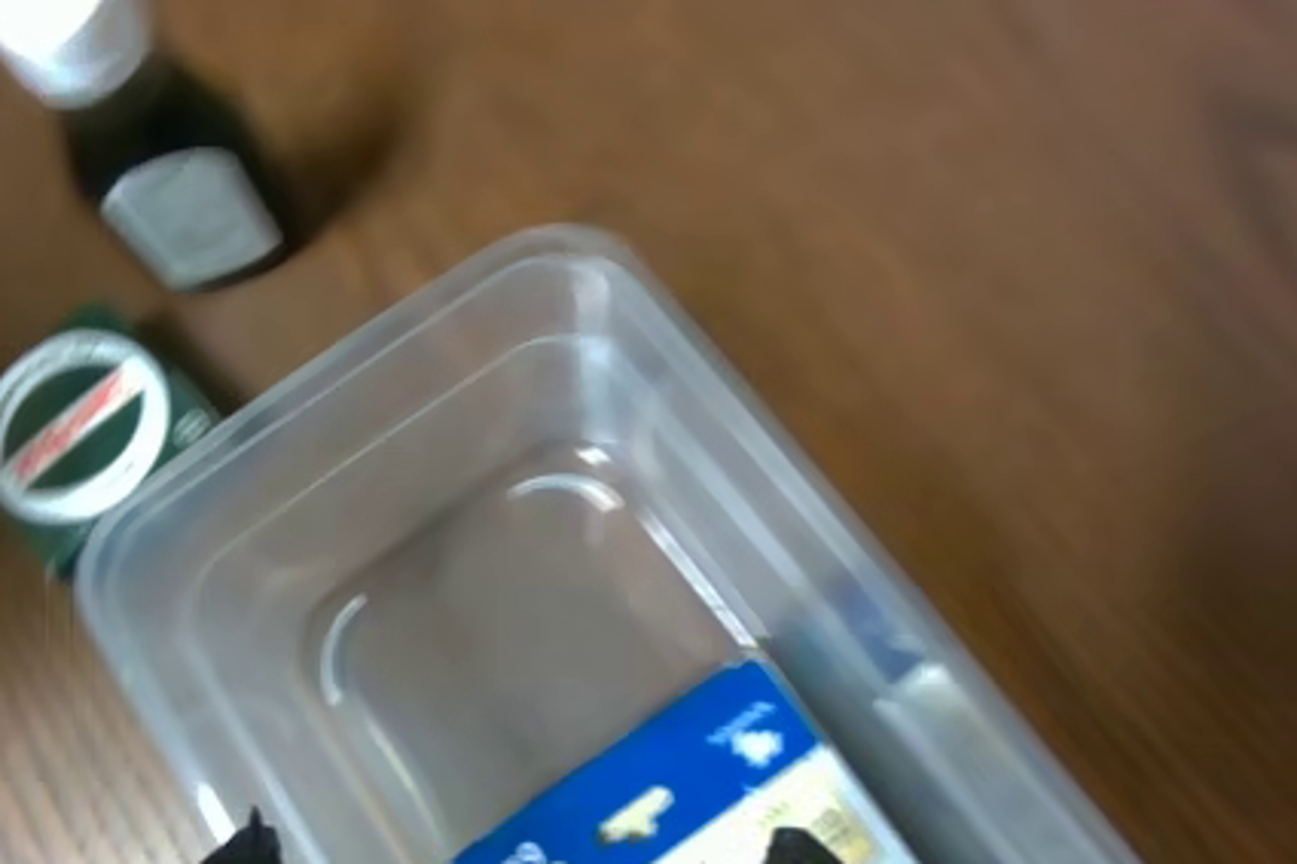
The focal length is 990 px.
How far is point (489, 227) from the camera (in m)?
0.319
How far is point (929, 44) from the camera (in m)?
0.321
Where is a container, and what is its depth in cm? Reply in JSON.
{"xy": [508, 520], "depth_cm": 29.5}
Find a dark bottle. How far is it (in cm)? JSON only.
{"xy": [181, 187], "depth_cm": 26.6}
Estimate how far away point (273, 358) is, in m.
0.314
